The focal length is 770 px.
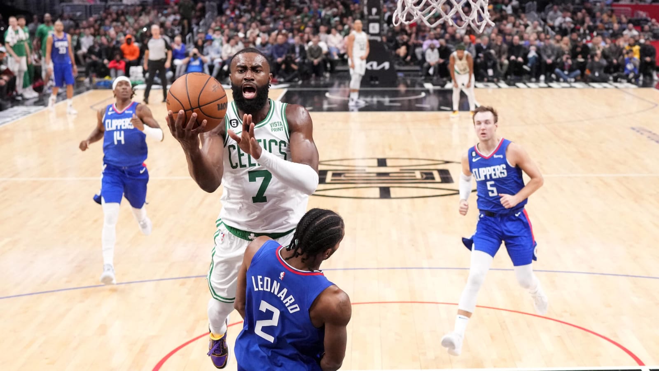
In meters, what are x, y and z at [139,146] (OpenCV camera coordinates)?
(-1.69, -0.35, 6.84)

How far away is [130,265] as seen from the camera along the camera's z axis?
7160 mm

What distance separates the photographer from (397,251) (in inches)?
295

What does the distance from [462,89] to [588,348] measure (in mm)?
14738

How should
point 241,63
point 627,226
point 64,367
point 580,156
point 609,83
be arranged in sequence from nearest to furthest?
point 241,63, point 64,367, point 627,226, point 580,156, point 609,83

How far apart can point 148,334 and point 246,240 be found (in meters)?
1.71

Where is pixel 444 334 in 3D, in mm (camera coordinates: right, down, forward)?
(837, 1082, 5566)

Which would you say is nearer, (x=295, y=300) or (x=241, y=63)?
(x=295, y=300)

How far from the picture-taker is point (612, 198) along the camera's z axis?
30.5 feet

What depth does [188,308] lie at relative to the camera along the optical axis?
6.09 metres

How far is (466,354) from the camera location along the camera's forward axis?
5234 millimetres

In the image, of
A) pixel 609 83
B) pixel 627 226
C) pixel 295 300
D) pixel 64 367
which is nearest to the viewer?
pixel 295 300

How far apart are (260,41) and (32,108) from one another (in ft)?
24.1

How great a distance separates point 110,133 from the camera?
6852 mm

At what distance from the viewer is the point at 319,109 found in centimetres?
1639

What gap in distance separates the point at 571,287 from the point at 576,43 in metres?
16.5

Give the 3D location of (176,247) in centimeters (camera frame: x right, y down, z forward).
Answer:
(-153, 62, 766)

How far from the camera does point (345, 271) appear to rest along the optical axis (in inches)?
274

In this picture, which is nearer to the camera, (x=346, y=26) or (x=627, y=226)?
(x=627, y=226)

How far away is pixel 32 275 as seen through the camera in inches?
272

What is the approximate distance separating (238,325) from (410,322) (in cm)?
130

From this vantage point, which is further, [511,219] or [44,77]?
[44,77]

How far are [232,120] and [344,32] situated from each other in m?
19.1
